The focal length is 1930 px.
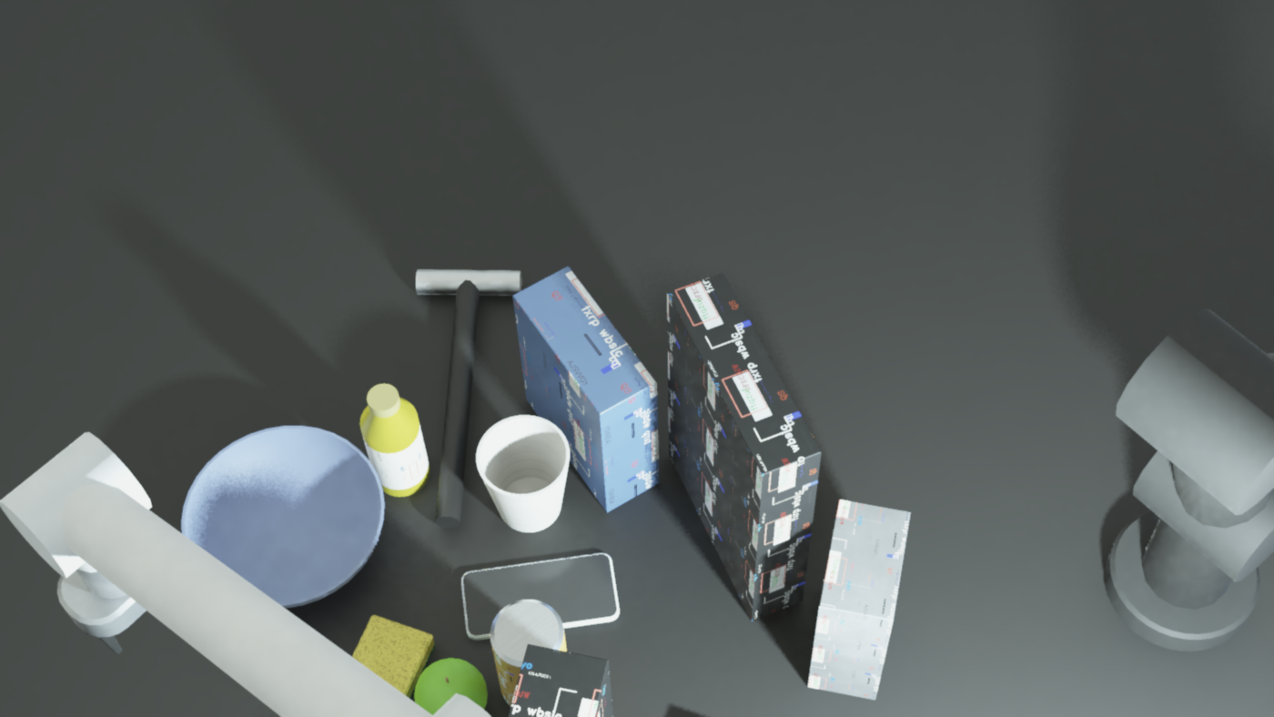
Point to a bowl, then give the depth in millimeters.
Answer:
(288, 511), 1924 millimeters

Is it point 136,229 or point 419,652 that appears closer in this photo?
point 419,652

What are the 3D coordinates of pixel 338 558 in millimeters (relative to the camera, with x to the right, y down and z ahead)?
(-294, 196, 1893)

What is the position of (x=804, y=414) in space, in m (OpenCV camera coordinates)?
(0.172, 0.057, 1.976)

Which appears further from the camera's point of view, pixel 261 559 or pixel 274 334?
pixel 274 334

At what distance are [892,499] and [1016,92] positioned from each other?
550mm

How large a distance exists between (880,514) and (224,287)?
0.78m

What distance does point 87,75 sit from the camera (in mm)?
2234

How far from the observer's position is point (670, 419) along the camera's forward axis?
1.89 meters

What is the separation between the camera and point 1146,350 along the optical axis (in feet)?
6.59

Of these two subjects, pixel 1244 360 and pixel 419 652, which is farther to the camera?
pixel 419 652

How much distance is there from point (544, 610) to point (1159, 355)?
23.79 inches

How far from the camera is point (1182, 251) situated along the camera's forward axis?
2.07 metres

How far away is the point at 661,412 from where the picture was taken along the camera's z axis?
1.98m

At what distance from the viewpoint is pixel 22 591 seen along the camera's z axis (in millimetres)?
1887

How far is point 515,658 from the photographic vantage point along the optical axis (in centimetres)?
170.9

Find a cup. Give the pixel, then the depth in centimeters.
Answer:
(524, 469), 192.8 centimeters

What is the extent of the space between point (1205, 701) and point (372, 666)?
0.78 m

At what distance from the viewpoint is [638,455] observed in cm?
186.3
